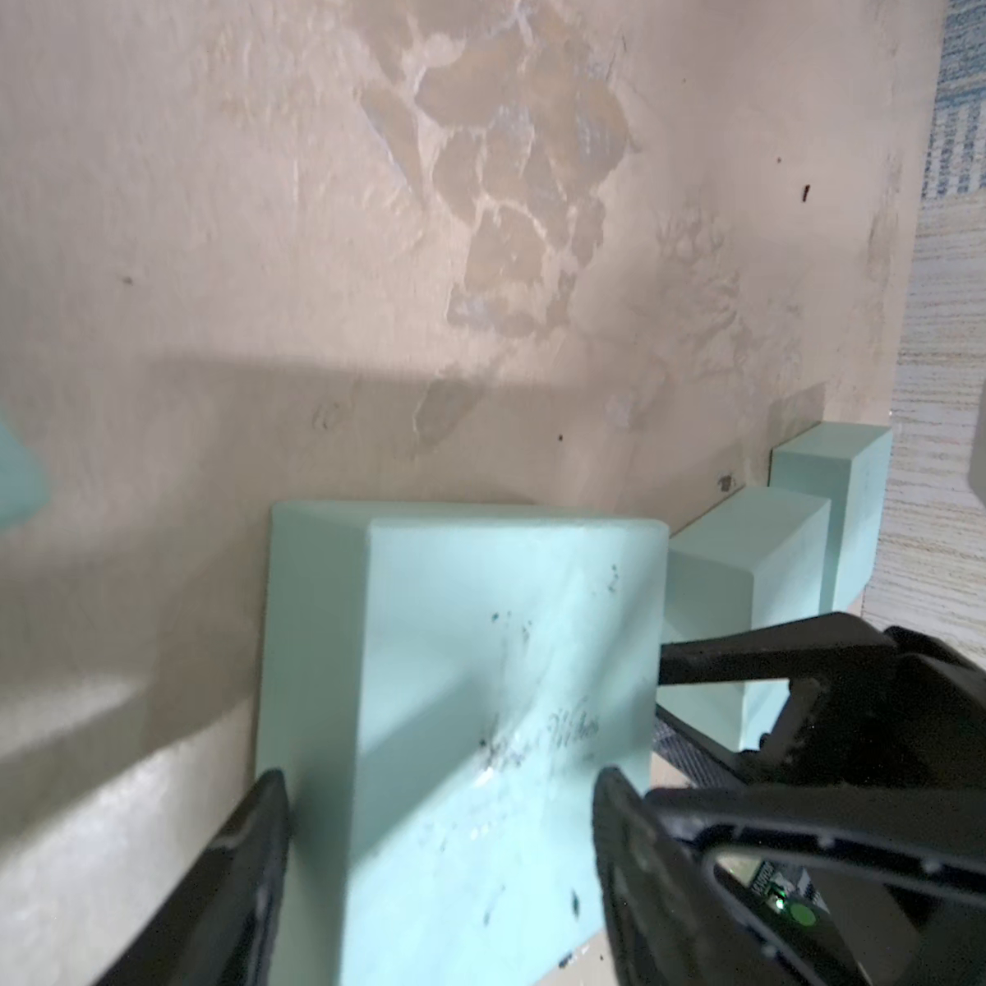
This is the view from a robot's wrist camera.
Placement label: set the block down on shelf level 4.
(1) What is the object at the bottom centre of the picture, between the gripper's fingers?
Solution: It is a pale mint-green box-shaped block with dark marks on its surface.
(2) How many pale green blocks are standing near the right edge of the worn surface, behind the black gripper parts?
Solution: There are two pale green blocks there.
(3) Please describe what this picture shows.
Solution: The picture shows a black gripper positioned around a pale green block on a worn, beige surface, with other pale green objects nearby.
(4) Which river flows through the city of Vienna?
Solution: The Danube flows through Vienna.
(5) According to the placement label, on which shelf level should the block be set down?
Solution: The block should be set down on shelf level 4.
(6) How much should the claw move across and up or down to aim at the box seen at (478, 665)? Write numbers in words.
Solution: right: five millimetres, up: sixteen millimetres
